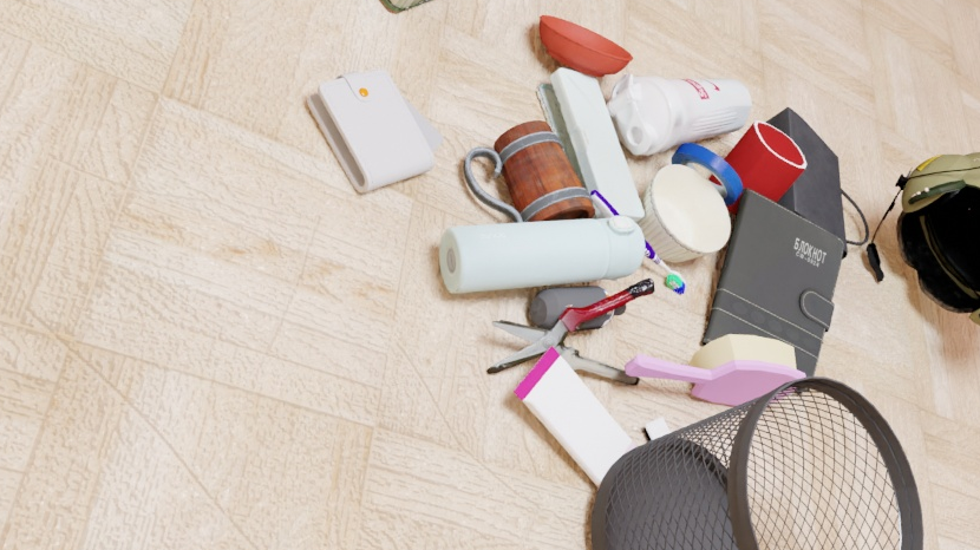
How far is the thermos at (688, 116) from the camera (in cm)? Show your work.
Edges: (607, 106), (750, 113)
Actual size across the line of sight ≈ 18.0 cm
Apparent size = √((750 − 607)² + (113 − 106)²) = 143 px
Focal length ≈ 1080 px
Depth = focal length × actual size / apparent size = 1080 × 18.0 / 143 = 135.9 cm
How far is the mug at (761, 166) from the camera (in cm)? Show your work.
Edges: (739, 139), (794, 183)
Actual size across the line of sight ≈ 9.0 cm
Apparent size = √((794 − 739)² + (183 − 139)²) = 70 px
Depth = focal length × actual size / apparent size = 1080 × 9.0 / 70 = 138.9 cm
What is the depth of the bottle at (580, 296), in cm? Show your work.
Edges: (527, 308), (625, 308)
Actual size across the line of sight ≈ 10.2 cm
Apparent size = 625 − 527 = 98 px
Depth = focal length × actual size / apparent size = 1080 × 10.2 / 98 = 112.4 cm
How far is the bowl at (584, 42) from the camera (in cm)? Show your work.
Edges: (537, 29), (631, 61)
Actual size across the line of sight ≈ 11.9 cm
Apparent size = √((631 − 537)² + (61 − 29)²) = 99 px
Depth = focal length × actual size / apparent size = 1080 × 11.9 / 99 = 129.8 cm
